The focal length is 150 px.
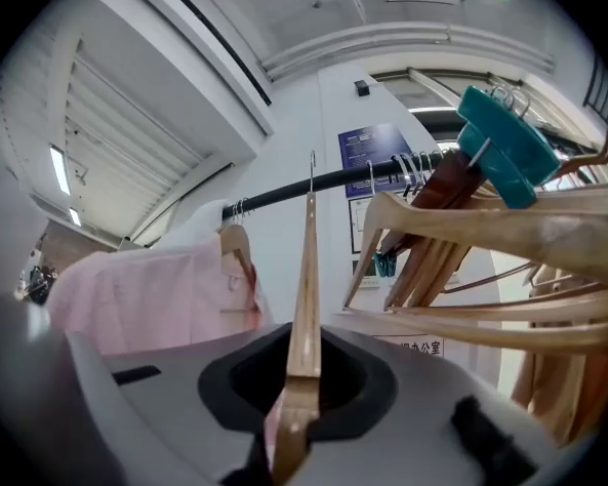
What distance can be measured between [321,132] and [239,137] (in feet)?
1.878

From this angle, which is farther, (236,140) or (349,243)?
(236,140)

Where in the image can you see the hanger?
[305,280]

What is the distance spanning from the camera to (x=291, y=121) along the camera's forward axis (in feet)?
3.599

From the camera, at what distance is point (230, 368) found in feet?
0.142

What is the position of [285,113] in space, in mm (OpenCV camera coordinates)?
(-170, -1259, 1247)

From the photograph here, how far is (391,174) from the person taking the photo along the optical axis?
0.627ft

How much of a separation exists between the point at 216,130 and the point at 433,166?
49.05 inches

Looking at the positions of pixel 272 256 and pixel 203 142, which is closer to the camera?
pixel 272 256

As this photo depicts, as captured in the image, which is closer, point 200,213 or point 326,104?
point 200,213

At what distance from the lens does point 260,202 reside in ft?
0.926

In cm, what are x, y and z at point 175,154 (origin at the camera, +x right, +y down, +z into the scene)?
(-135.7, -96.2, 123.4)

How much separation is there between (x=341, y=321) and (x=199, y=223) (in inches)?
17.89

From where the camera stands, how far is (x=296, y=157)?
0.836 m

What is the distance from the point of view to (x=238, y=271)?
27.1cm

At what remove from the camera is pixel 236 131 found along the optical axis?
0.883m

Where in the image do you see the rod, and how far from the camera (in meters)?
(277, 197), 0.270 meters

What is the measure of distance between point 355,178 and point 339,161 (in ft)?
1.736

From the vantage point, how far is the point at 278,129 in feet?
3.708
